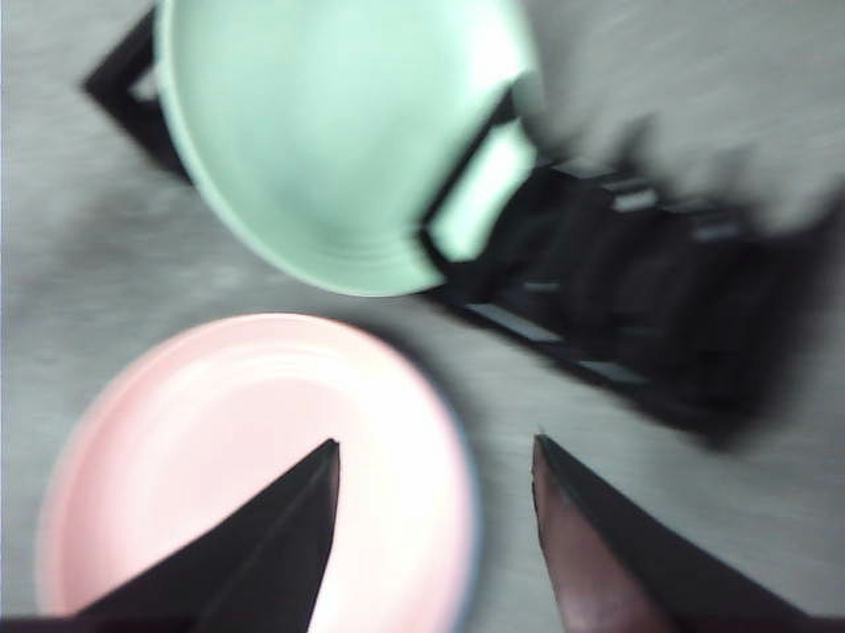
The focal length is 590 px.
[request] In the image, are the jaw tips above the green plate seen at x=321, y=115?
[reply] No.
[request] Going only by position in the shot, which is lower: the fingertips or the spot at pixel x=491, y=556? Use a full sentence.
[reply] In the shot, the spot at pixel x=491, y=556 appears lower than the fingertips.
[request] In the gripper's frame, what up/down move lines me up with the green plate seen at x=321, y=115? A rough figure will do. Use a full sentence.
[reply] For the arm to point straight at the green plate seen at x=321, y=115, its up/down shift in the end effector's frame is 6 centimeters up.
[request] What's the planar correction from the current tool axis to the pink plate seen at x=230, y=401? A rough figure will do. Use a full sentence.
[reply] The in-plane displacement from the gripper axis to the pink plate seen at x=230, y=401 amounts to 12 centimeters left and 10 centimeters down.
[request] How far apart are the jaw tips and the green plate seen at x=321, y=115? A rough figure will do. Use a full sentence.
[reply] The gap between the jaw tips and the green plate seen at x=321, y=115 is about 23 centimeters.
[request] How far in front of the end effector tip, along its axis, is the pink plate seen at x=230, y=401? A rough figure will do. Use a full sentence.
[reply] The axial distance from the jaws to the pink plate seen at x=230, y=401 is 19 centimeters.
